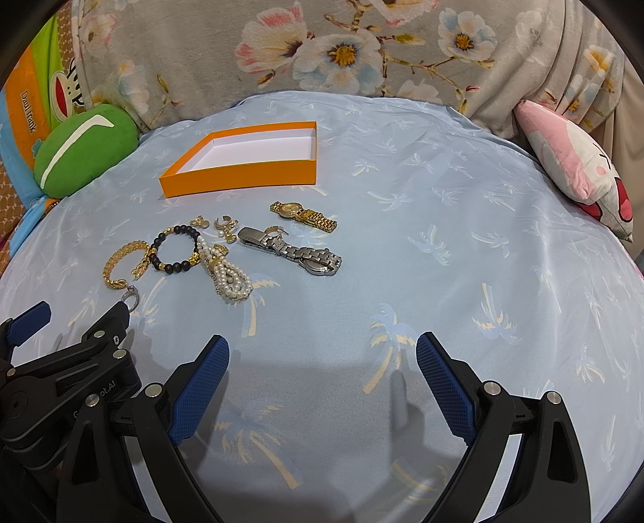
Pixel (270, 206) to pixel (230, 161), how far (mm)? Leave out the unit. 181
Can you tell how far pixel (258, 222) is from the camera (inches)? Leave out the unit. 9.0
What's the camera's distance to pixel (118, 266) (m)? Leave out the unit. 0.189
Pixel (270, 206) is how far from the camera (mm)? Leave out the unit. 242
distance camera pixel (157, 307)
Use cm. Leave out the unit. 15.8
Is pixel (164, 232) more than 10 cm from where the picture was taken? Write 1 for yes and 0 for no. 1
